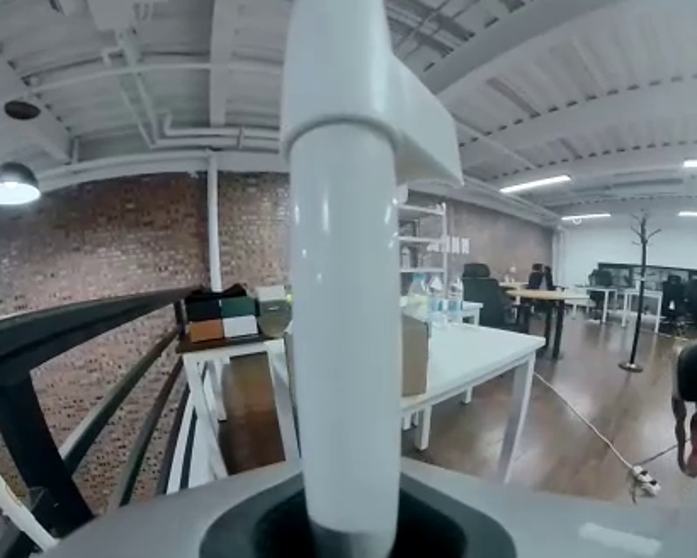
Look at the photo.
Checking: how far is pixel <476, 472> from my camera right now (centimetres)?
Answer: Approximately 116.5 cm
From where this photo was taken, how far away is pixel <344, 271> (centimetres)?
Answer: Approximately 6.2 cm
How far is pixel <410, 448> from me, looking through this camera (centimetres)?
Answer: Approximately 141.1 cm
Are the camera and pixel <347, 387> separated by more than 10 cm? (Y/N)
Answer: N
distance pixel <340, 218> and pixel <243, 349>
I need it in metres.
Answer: Approximately 1.178 m
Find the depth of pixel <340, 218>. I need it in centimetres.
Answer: Approximately 6.4 cm
